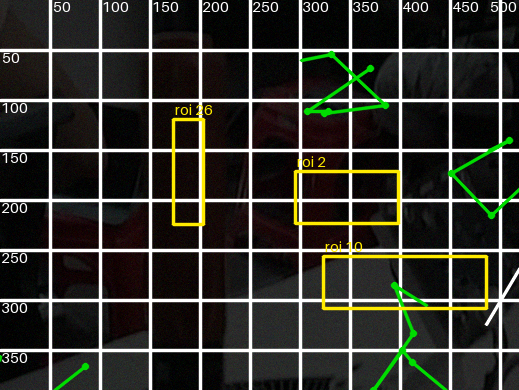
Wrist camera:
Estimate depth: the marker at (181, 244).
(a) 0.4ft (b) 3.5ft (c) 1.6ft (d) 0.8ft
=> (a)
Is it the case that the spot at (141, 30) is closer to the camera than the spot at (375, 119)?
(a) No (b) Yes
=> (a)
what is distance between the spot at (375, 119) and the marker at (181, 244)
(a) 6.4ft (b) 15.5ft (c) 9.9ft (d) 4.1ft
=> (a)
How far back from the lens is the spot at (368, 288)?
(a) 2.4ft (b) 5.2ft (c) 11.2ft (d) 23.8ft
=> (a)
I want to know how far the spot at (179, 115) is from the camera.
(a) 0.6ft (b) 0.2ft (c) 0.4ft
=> (c)
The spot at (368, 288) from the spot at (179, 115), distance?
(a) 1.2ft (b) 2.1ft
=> (b)
